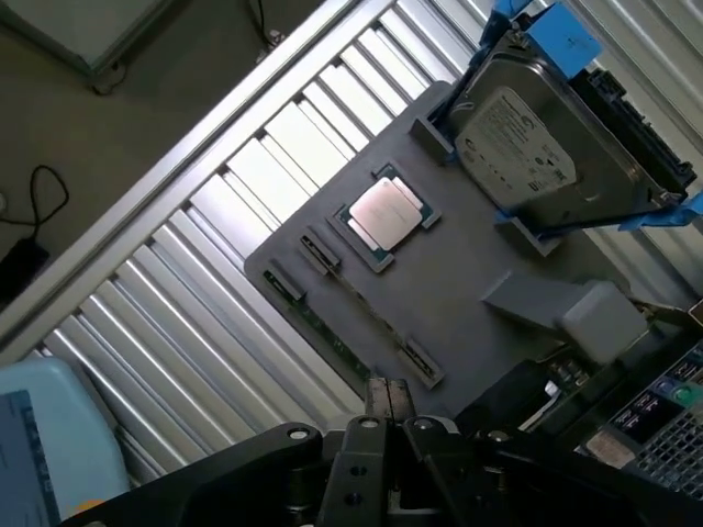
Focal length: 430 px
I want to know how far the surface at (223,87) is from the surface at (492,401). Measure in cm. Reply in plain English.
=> That's roughly 115.6 centimetres.
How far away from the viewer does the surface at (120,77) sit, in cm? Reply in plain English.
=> About 116.7 centimetres from the camera.
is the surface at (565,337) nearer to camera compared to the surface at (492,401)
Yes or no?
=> Yes.
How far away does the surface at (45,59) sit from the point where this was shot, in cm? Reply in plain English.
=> Roughly 118.0 centimetres.
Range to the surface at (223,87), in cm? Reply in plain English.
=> Looks like 117.8 centimetres.
